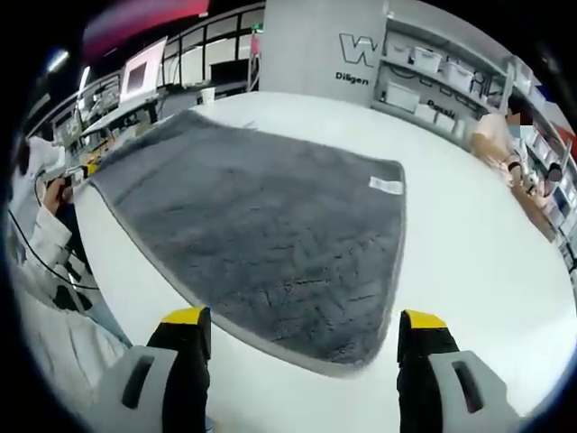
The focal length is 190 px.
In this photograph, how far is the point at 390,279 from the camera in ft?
0.530

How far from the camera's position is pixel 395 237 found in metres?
0.197

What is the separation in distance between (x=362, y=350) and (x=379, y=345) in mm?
15

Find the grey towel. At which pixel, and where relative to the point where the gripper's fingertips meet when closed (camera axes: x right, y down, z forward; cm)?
(261,230), offset (-4.8, -4.9, 6.4)

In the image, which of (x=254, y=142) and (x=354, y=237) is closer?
(x=354, y=237)

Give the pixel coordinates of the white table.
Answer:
[469,244]

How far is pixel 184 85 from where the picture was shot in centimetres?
213.3

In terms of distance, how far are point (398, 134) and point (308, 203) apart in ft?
1.777

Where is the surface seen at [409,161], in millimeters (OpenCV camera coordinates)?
(267, -151, 384)

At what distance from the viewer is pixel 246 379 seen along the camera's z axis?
102 millimetres

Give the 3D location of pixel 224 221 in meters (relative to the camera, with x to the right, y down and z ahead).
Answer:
(-0.079, -0.003, 0.197)

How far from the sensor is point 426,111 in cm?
167.7

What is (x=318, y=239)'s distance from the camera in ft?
0.615

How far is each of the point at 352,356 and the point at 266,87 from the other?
134.85 inches

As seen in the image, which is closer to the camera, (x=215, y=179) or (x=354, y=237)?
(x=354, y=237)

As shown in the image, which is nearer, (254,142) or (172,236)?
(172,236)

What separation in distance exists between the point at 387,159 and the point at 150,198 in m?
0.449

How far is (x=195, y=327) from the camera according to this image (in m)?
0.074

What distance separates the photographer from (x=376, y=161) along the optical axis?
317 mm
